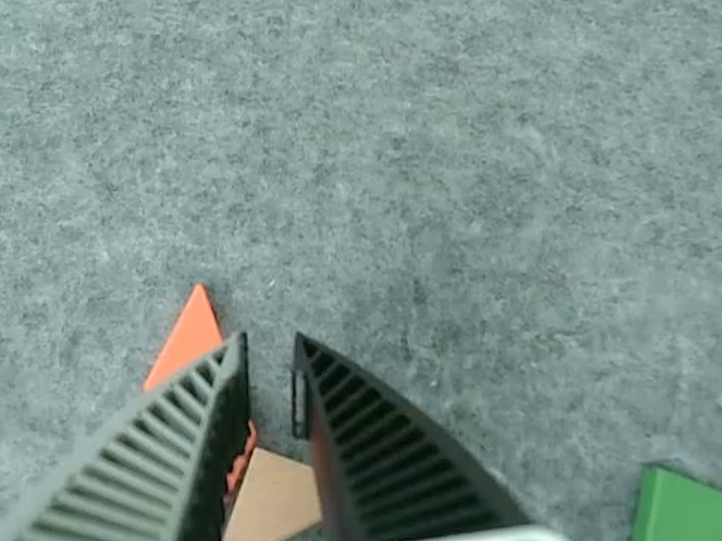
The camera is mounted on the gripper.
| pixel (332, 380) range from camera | 5 inches |
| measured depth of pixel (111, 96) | 9 inches |
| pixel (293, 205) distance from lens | 9 inches |
